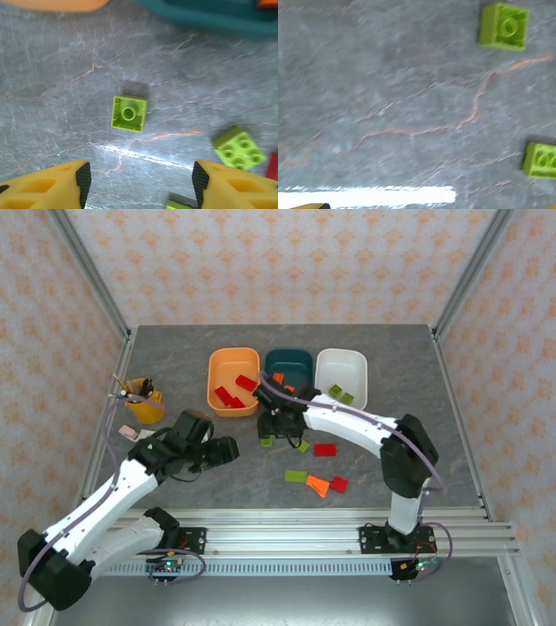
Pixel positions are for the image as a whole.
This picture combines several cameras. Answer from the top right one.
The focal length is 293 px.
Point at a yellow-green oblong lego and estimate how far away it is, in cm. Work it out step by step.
Position in the image: (552, 160)
Edges: (549, 178), (553, 146)
Apparent span = √((553 − 549)² + (178 − 146)²) = 32 px
Physical span ≈ 3.1 cm
Distance from the camera = focal length × physical span ÷ apparent span = 293 × 3.1 ÷ 32 = 28.4 cm
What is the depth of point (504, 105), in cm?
26.3
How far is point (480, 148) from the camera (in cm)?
25.7
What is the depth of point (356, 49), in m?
0.201
